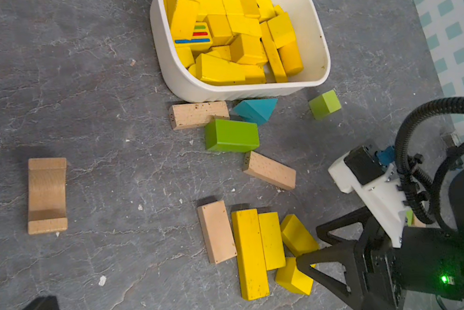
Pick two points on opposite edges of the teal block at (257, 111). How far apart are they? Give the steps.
Physical size ≈ 4.8 cm
Opposite edges: (235, 113), (273, 111)
Size in pixels = √((273 − 235)² + (113 − 111)²) = 38 px
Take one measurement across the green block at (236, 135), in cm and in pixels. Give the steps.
Physical size ≈ 6.6 cm
Opposite edges: (205, 134), (258, 137)
Size in pixels = √((258 − 205)² + (137 − 134)²) = 53 px
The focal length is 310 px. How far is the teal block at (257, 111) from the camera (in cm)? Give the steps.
Depth = focal length × physical size / size in pixels = 310 × 4.8 / 38 = 39.2 cm
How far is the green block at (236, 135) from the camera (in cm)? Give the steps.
Depth = focal length × physical size / size in pixels = 310 × 6.6 / 53 = 38.6 cm
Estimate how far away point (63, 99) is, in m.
0.32
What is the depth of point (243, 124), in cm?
38.0
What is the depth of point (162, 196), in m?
0.34
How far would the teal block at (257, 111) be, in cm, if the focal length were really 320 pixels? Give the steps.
Depth = focal length × physical size / size in pixels = 320 × 4.8 / 38 = 40.4 cm
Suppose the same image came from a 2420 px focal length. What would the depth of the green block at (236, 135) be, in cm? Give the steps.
Depth = focal length × physical size / size in pixels = 2420 × 6.6 / 53 = 301.4 cm
